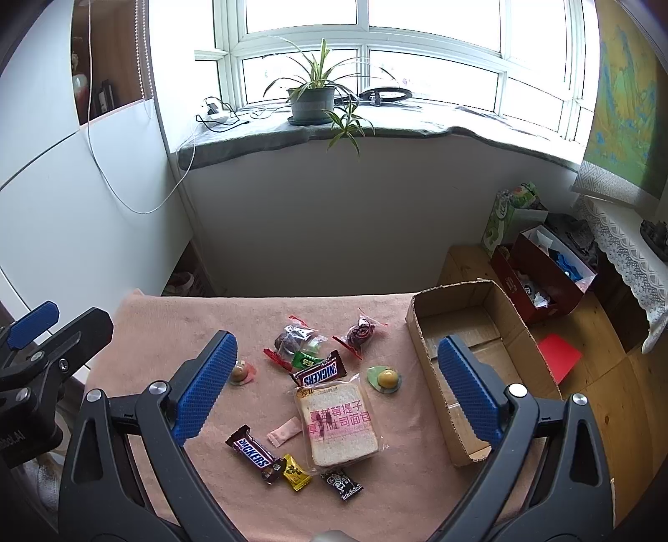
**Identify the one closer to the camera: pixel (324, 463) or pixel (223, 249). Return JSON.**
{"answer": "pixel (324, 463)"}

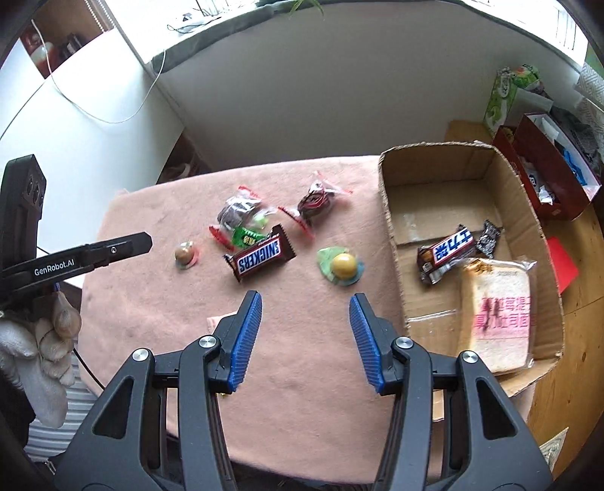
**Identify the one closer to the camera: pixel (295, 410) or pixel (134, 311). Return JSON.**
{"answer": "pixel (295, 410)"}

